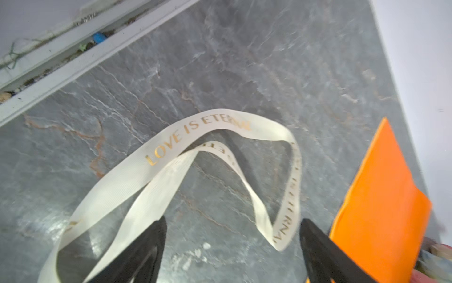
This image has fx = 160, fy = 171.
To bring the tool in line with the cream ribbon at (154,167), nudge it left.
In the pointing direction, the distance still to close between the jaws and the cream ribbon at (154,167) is 4.6 centimetres.
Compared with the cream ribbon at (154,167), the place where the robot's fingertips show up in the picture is lower.
